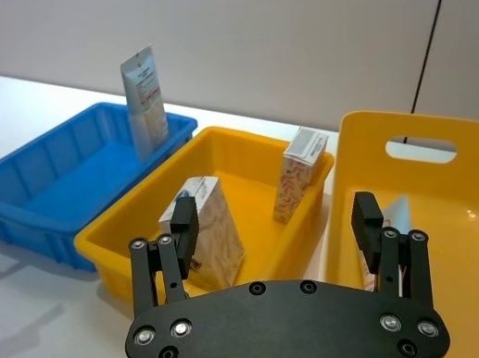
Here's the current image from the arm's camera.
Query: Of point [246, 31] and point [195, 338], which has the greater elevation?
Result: Point [195, 338] is higher.
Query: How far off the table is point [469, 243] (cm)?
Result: Its height is 0.0 centimetres.
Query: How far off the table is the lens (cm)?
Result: The camera is at 31.0 centimetres.
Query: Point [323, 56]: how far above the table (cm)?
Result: It's 12.5 centimetres up.
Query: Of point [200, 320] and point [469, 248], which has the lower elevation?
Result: It's point [469, 248].
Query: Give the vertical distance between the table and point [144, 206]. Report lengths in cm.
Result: It's 4.9 centimetres up.
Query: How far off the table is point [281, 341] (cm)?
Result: It's 22.4 centimetres up.
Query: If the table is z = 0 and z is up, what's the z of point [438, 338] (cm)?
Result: Its height is 22.4 centimetres.
